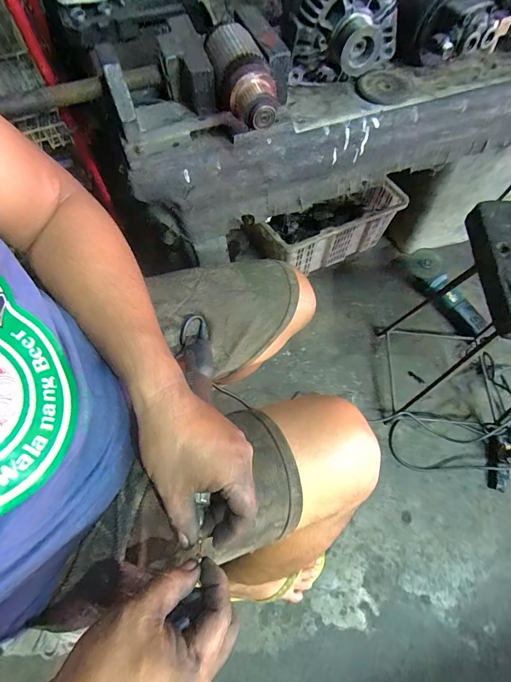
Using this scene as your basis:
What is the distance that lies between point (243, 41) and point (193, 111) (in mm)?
108

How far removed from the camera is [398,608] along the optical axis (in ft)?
2.415

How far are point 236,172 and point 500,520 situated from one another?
0.915 meters

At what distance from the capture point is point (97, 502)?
332 mm

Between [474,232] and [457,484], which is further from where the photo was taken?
[457,484]

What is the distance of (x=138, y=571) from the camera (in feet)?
1.140

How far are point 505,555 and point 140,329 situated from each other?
90.9 cm

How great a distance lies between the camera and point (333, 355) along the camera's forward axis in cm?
100.9

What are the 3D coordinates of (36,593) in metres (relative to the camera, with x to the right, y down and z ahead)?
(-0.197, 0.227, 0.323)

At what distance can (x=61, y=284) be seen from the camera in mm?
349

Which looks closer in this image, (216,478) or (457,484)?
(216,478)

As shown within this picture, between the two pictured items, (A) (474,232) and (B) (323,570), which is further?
(B) (323,570)

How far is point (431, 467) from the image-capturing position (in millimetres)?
856

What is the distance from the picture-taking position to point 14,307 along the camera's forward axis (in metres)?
0.294

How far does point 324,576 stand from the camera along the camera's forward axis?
77.2cm

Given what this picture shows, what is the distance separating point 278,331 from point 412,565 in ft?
2.098

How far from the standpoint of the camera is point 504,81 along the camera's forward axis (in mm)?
623

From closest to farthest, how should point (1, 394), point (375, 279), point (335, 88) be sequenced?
point (1, 394) → point (335, 88) → point (375, 279)

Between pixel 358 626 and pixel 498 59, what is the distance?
111.7cm

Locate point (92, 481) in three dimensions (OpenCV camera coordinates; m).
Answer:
(-0.145, 0.125, 0.317)

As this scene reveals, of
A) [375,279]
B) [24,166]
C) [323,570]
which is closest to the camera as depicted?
[24,166]

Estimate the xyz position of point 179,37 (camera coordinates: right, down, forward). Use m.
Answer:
(-0.104, -0.412, 0.488)

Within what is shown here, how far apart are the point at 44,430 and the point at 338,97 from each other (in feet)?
2.112
